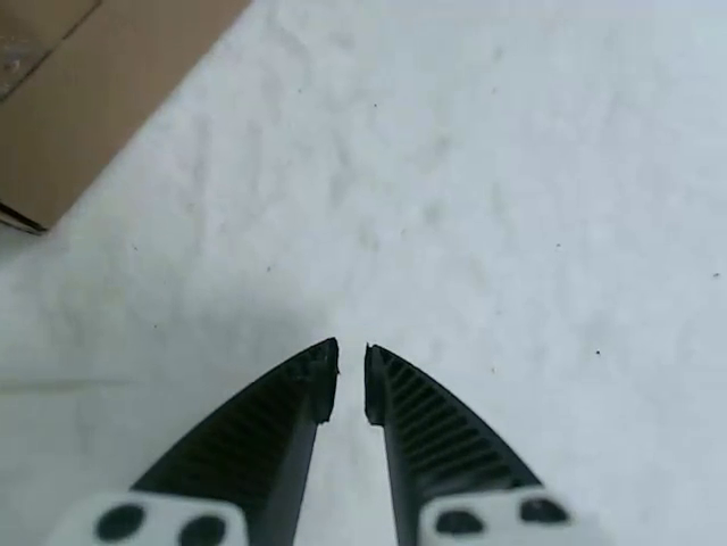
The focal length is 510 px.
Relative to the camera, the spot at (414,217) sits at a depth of 0.179 meters.
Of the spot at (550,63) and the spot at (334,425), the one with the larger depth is the spot at (550,63).
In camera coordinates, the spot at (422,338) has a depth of 0.172 meters.
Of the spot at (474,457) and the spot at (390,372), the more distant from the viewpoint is the spot at (390,372).
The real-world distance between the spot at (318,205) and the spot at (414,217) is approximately 0.033 meters.
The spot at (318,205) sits 0.175 meters from the camera.
